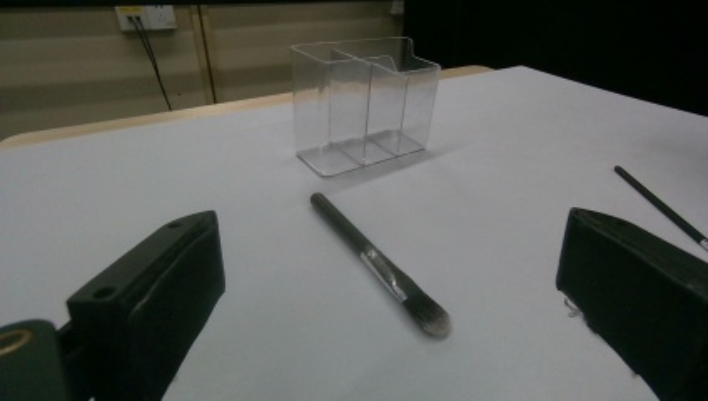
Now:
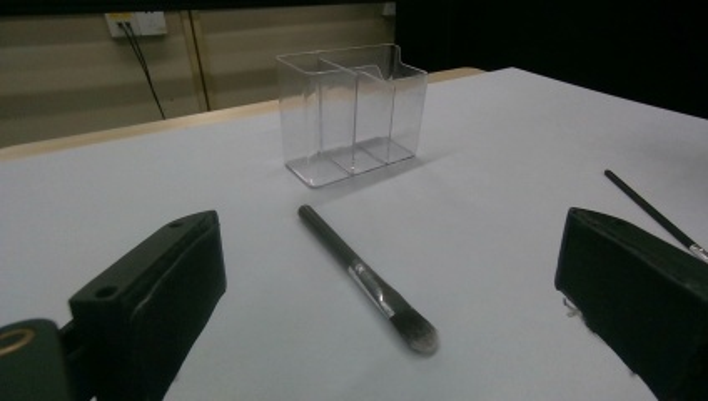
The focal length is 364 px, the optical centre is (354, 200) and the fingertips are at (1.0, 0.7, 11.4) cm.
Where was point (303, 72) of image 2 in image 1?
[318, 61]
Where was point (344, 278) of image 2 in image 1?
[357, 264]
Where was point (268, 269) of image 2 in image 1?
[279, 255]
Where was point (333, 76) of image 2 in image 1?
[347, 66]
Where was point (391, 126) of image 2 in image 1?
[402, 119]
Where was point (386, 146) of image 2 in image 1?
[397, 139]
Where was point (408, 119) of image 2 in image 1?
[419, 113]
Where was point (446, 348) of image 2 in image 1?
[459, 331]
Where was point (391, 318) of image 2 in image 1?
[404, 302]
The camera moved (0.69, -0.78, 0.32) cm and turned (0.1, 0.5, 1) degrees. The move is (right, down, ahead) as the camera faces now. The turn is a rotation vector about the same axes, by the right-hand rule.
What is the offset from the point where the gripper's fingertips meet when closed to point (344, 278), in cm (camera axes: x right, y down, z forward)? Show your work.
Same point in image 1: (357, 264)
Lens distortion: small
Corrected for the turn = (357, 264) rotated by (-0.1, -0.5, -1) degrees = (355, 265)
Parallax in y = 265 - 278 = -13 px
Pixels from centre = 265 - 200 = 65 px
Depth = (focal length × move down - pixels from centre × move ahead) / parallax = (364 × (-0.78) - 65 × 0.32) / (-13) = (-283.92 - 20.8) / (-13) = -304.72 / (-13) = 23.4 cm
Right of the camera = (x - centre x) × depth / focal length = (344 - 354) × 23.4 / 364 = -0.6 cm
Down from the camera = (y - centre y) × depth / focal length = (278 - 200) × 23.4 / 364 = 5.0 cm
From the fingertips = (right, down, depth) - fingertips = (-0.6, 5.0, 23.4) - (1.0, 0.7, 11.4) = (-1.6, 4.3, 12.0) cm
Between the fingers? no
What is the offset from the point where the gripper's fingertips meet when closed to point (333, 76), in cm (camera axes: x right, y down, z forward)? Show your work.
Same point in image 1: (347, 66)
Lens distortion: small
Corrected for the turn = (347, 66) rotated by (-0.1, -0.5, -1) degrees = (341, 67)
Parallax in y = 67 - 76 = -9 px, too small to triangulate
Depth by eye ≈ 27.1 cm
Right of the camera = (x - centre x) × depth / focal length = (333 - 354) × 27.1 / 364 = -1.6 cm
Down from the camera = (y - centre y) × depth / focal length = (76 - 200) × 27.1 / 364 = -9.2 cm
From the fingertips = (right, down, depth) - fingertips = (-1.6, -9.2, 27.1) - (1.0, 0.7, 11.4) = (-2.6, -9.9, 15.7) cm
Between the fingers? no
